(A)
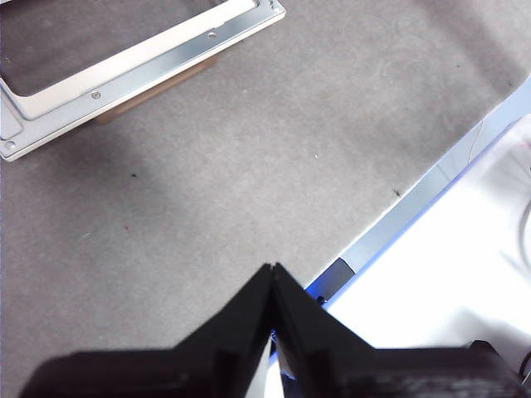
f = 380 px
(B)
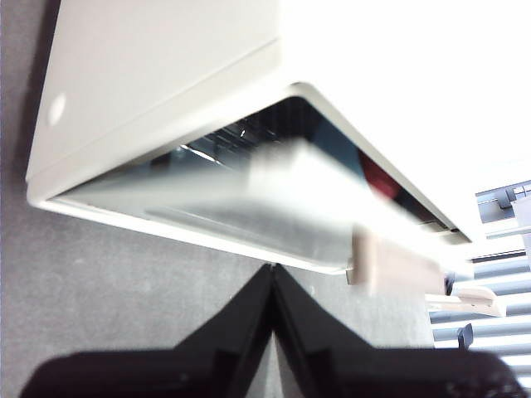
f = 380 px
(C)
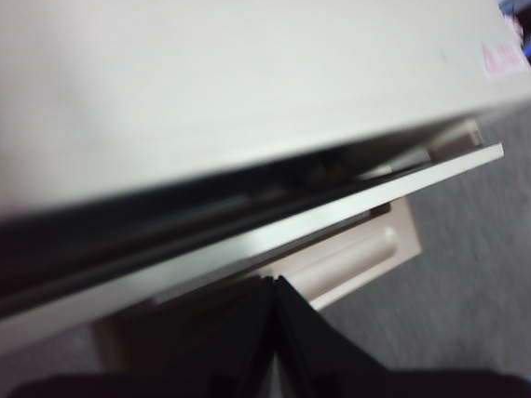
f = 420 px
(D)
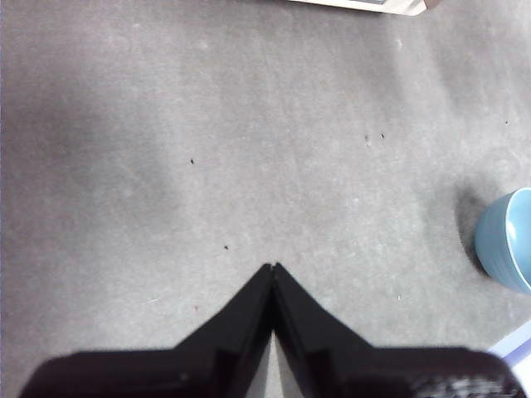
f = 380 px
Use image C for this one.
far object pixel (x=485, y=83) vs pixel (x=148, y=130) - Pixel (x=485, y=83).
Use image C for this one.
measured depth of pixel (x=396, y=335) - 39.8 cm.
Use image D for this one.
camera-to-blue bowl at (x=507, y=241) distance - 37.5 cm.
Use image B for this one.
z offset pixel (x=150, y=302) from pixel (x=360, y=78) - 12.7 cm.
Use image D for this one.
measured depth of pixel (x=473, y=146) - 48.3 cm.
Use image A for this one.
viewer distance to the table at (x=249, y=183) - 37.8 cm.
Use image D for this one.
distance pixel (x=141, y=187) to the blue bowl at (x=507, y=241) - 34.8 cm.
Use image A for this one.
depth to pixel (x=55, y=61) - 36.2 cm.
